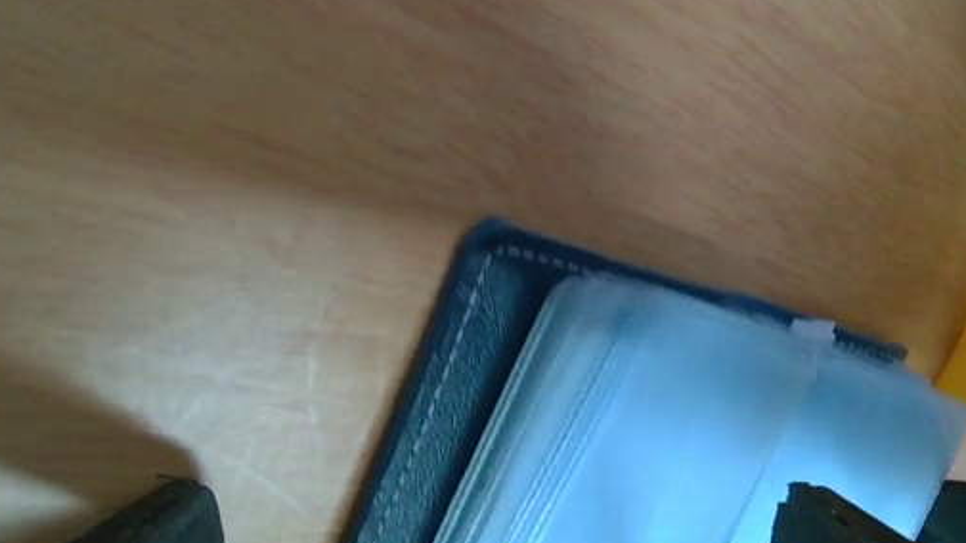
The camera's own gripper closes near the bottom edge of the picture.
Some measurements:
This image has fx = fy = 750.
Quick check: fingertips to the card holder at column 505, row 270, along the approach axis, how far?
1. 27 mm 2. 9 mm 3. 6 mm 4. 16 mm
1
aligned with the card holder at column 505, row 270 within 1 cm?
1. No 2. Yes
1
